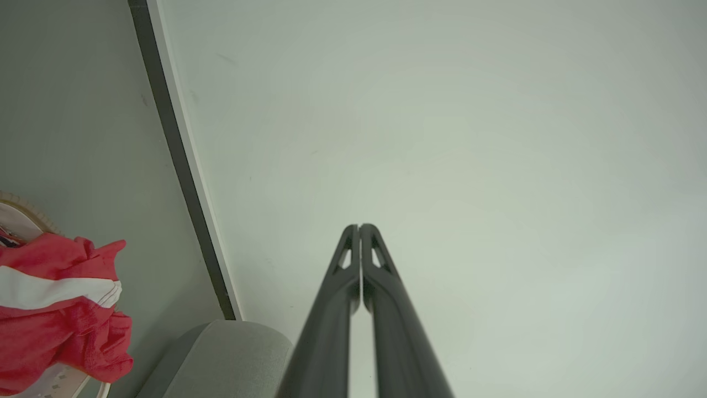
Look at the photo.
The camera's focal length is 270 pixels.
The direct distance between the spot at (98, 71) and the seat @ (227, 359) works out to 64.1 cm.
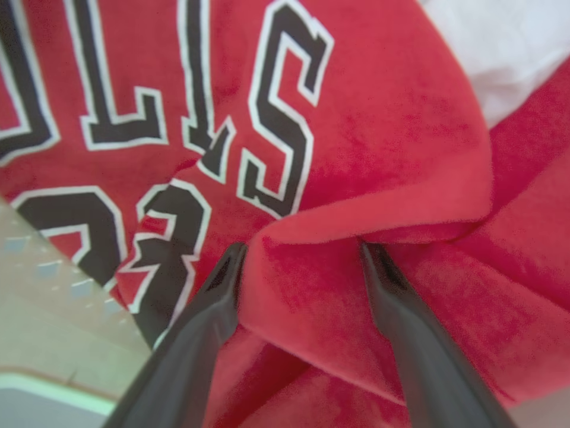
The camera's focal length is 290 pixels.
The direct distance between the spot at (405, 330) and the spot at (471, 381) works out to 1.8 cm.
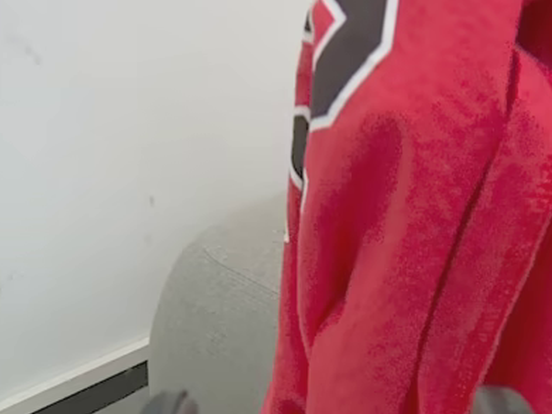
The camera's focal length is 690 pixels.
The direct distance between the spot at (43, 55) and the spot at (88, 312) works out to 28.8 cm.
